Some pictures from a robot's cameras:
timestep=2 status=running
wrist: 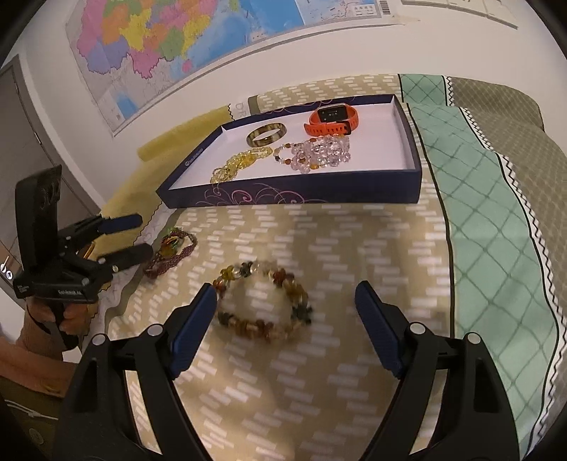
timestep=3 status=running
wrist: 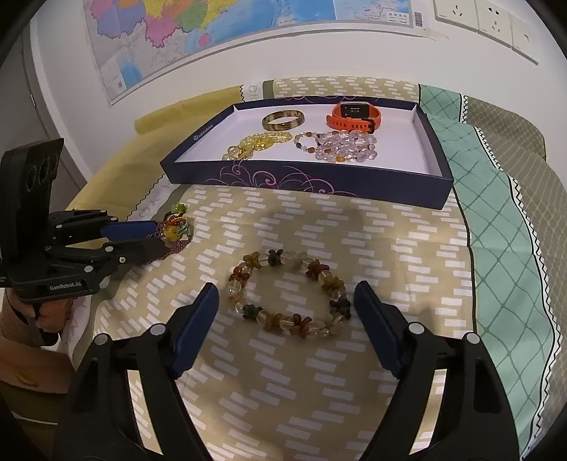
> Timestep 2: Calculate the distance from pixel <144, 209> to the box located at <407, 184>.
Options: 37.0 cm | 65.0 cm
37.0 cm
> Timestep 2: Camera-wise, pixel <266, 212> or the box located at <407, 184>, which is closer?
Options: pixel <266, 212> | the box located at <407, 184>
the box located at <407, 184>
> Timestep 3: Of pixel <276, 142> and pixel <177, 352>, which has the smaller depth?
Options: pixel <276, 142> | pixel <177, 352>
pixel <177, 352>
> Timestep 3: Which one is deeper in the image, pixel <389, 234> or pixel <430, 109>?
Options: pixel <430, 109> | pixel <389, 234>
pixel <430, 109>
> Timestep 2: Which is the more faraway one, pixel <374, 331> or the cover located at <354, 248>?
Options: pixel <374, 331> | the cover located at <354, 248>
the cover located at <354, 248>
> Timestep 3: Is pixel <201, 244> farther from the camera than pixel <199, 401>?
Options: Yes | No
Yes
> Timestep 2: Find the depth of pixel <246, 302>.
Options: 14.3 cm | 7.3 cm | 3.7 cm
14.3 cm
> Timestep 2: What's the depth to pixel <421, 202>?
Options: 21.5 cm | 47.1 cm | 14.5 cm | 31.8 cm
14.5 cm
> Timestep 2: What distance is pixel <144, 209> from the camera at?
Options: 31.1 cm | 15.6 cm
31.1 cm
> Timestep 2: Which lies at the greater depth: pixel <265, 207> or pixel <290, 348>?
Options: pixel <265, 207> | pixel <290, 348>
pixel <265, 207>
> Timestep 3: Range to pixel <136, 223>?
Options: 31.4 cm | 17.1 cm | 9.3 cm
17.1 cm
